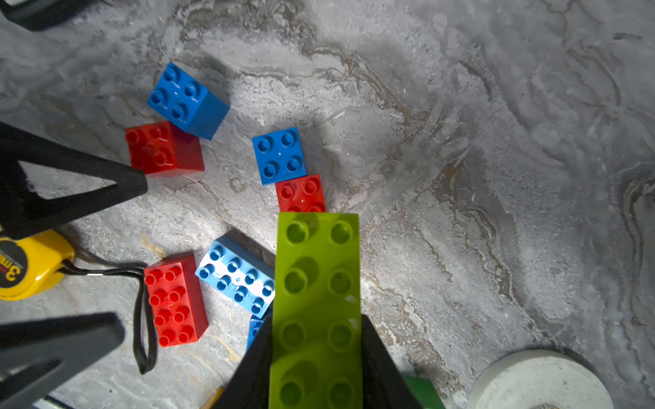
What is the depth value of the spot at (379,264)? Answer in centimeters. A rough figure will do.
Roughly 20cm from the viewpoint.
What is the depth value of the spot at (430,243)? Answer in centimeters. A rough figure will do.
Roughly 20cm from the viewpoint.
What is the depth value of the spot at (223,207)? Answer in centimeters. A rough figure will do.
Roughly 20cm from the viewpoint.
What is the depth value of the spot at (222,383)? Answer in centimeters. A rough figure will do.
Roughly 21cm from the viewpoint.
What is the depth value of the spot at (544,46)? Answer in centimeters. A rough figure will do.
Roughly 18cm from the viewpoint.
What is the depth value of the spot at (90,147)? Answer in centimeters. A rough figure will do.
Roughly 20cm from the viewpoint.
